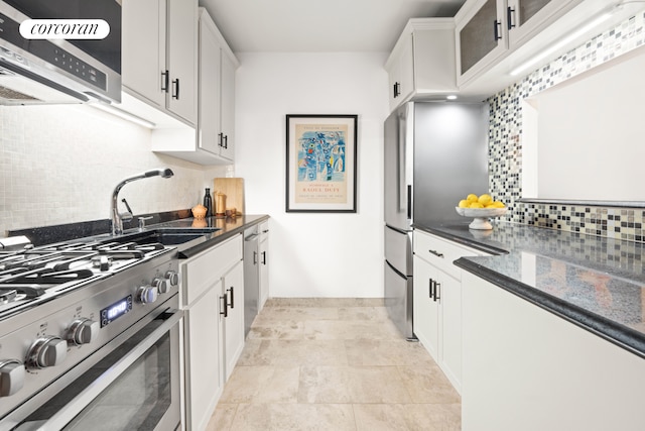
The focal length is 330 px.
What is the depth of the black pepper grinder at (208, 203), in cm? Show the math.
Endpoints: (205, 187), (209, 216)
Physical size ≈ 28.3 cm
Size in the image = √((209 - 205)² + (216 - 187)²) = 29 px
Distance = focal length · physical size / size in the image = 330 · 28.3 / 29 = 322.0 cm
